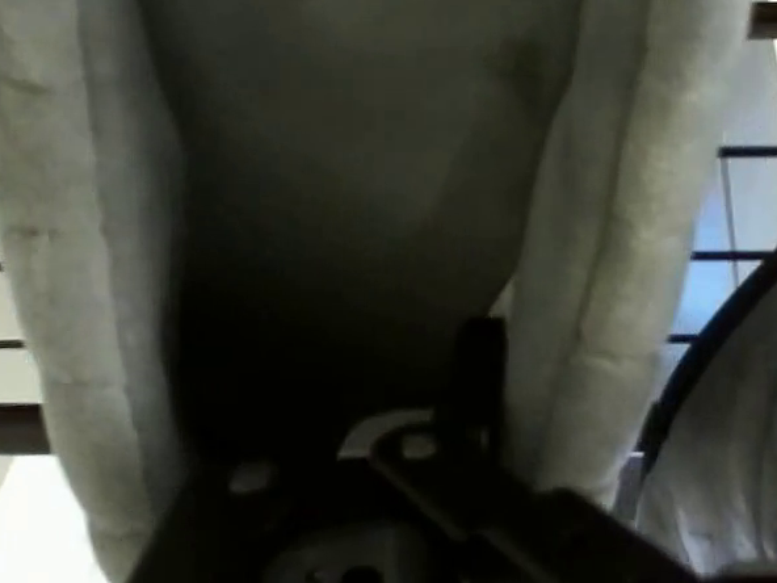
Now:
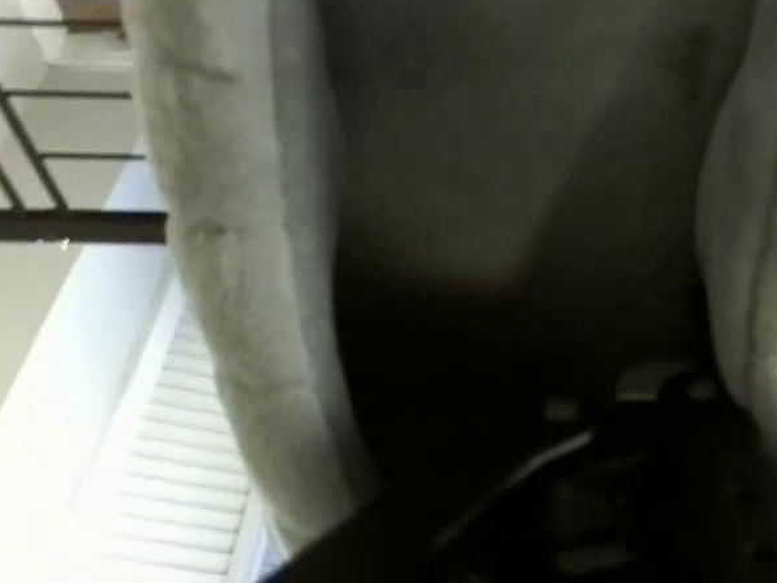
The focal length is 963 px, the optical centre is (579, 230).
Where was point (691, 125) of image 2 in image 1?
moved
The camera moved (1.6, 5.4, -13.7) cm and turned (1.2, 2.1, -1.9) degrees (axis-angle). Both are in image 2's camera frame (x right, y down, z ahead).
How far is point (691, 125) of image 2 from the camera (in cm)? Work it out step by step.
In image 1: it moved, so can't triangulate
Depth ≈ 12.9 cm
